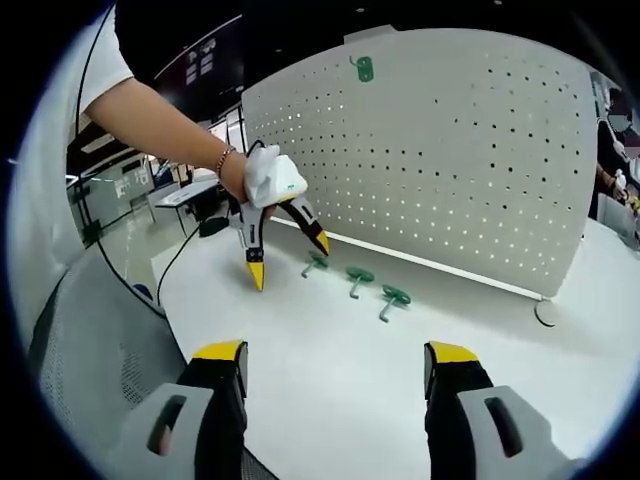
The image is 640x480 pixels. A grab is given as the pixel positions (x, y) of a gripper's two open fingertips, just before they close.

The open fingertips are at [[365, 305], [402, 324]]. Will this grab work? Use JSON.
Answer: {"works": false, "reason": "slips"}

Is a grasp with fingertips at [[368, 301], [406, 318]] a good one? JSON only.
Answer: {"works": false, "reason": "slips"}

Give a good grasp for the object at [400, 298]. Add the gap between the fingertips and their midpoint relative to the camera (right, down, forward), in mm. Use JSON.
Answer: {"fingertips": [[378, 290], [414, 305]], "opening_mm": 56, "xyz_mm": [87, 70, 271]}

